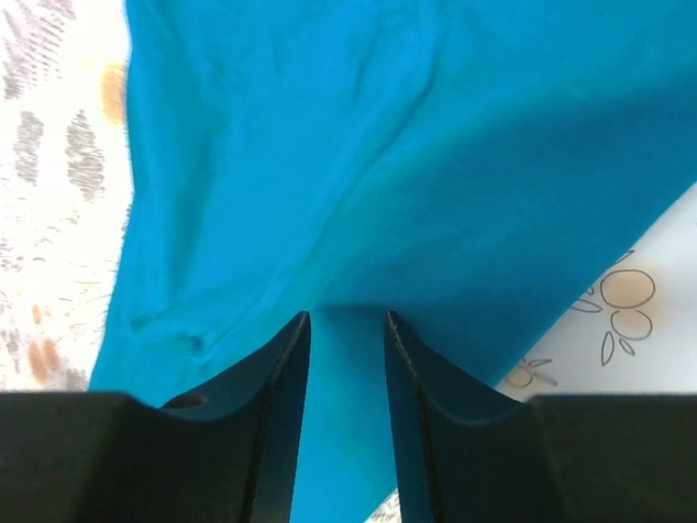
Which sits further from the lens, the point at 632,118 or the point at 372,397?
The point at 372,397
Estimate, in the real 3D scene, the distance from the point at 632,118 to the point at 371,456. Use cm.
Around 14.9 cm
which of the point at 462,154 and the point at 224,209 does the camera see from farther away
The point at 224,209
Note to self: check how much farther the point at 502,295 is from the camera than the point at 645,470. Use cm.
Around 10.5 cm
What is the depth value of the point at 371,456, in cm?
Around 17.7 cm
